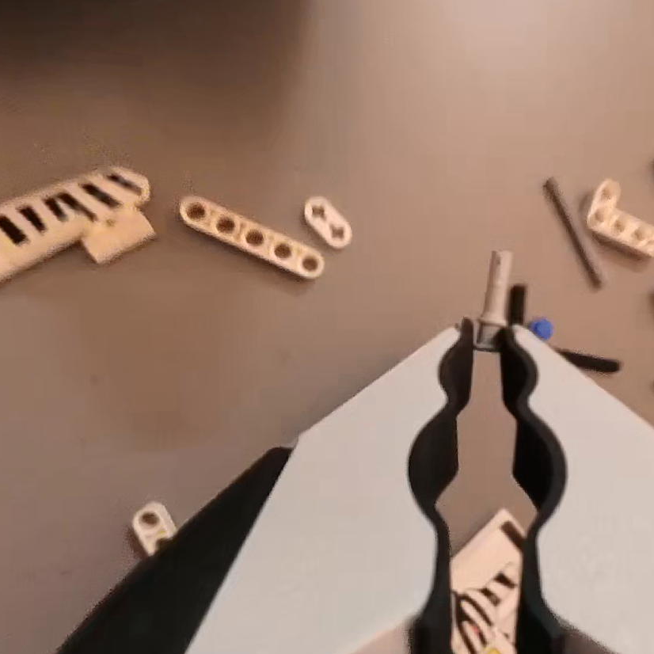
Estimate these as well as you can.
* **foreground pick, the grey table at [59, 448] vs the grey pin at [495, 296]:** grey pin
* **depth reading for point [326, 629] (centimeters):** 6.9
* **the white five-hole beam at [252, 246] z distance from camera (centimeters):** 19.7
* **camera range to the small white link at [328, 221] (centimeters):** 19.6
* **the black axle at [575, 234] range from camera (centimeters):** 20.1
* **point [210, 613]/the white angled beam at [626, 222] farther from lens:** white angled beam at [626, 222]
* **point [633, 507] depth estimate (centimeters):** 7.5
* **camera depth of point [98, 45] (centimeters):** 19.7
